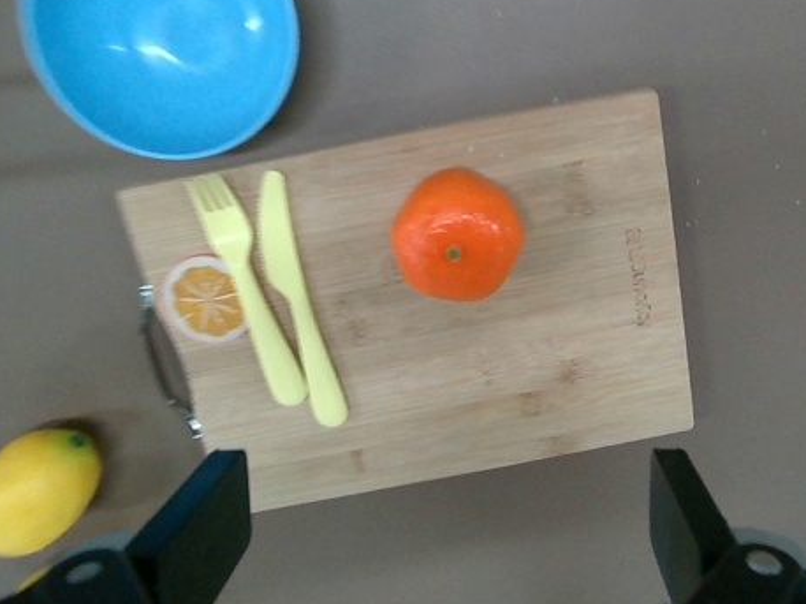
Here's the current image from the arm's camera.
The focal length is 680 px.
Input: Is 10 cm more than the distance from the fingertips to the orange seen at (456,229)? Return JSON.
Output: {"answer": false}
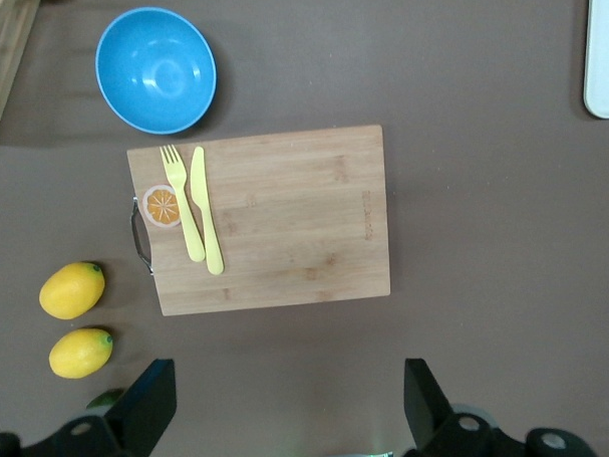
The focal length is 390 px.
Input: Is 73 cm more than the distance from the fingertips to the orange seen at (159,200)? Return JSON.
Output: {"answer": true}
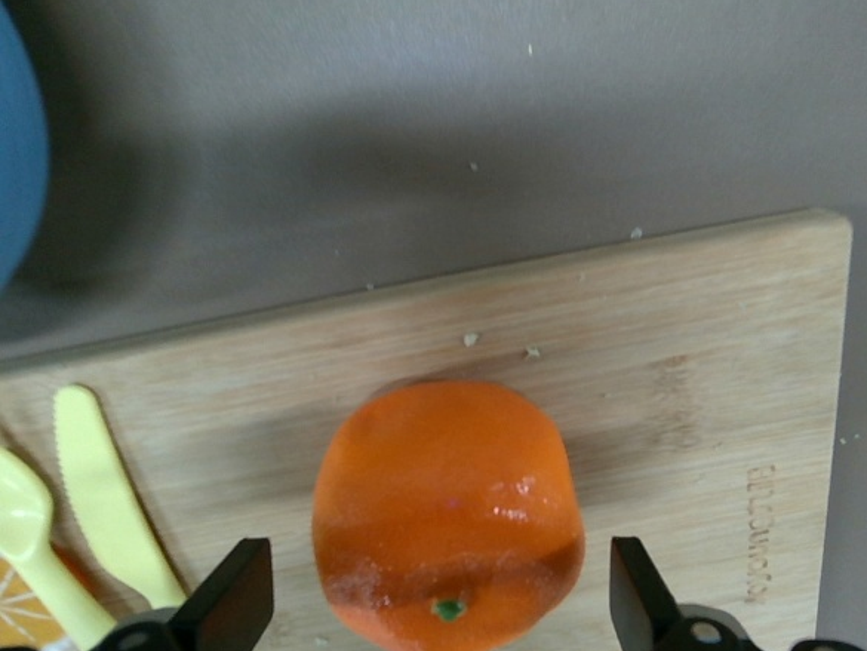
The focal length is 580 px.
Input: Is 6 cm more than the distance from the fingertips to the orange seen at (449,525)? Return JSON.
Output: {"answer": true}
